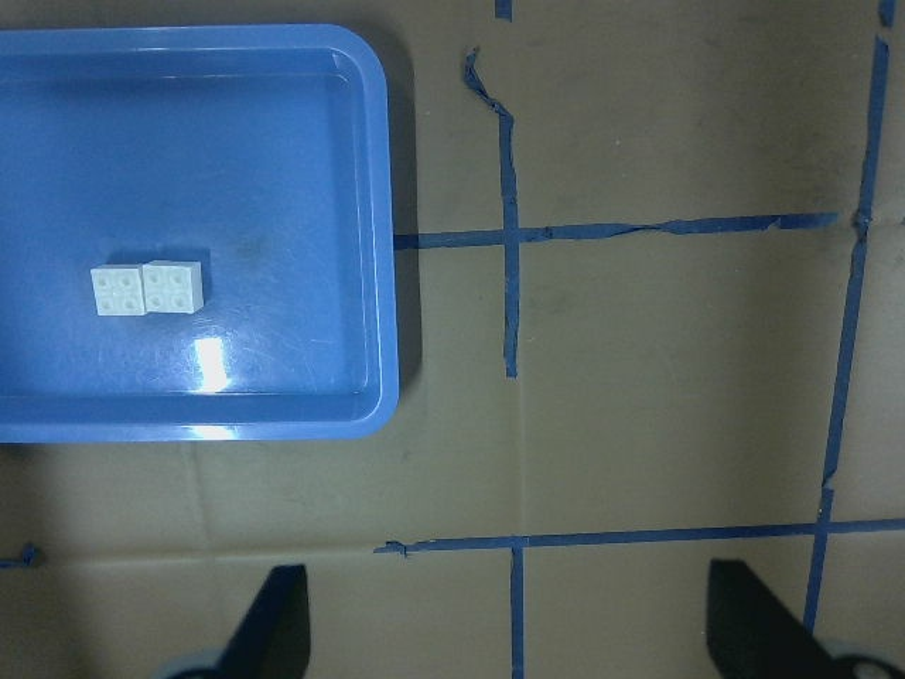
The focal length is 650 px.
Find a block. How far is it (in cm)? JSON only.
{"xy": [171, 282], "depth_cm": 43.6}
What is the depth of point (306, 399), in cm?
47.6
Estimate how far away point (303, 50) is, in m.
0.389
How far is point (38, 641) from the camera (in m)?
0.544
